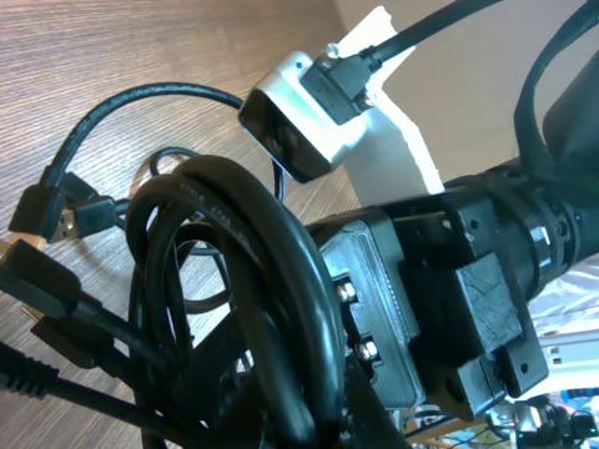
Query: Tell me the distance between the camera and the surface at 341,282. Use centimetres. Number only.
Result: 12.9
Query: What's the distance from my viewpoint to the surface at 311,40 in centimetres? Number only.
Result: 64.0
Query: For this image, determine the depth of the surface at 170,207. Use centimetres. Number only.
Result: 10.2
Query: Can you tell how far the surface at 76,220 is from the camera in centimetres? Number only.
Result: 18.2
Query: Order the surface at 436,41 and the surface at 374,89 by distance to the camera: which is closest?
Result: surface at 374,89
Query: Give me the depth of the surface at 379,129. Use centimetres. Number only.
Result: 14.8
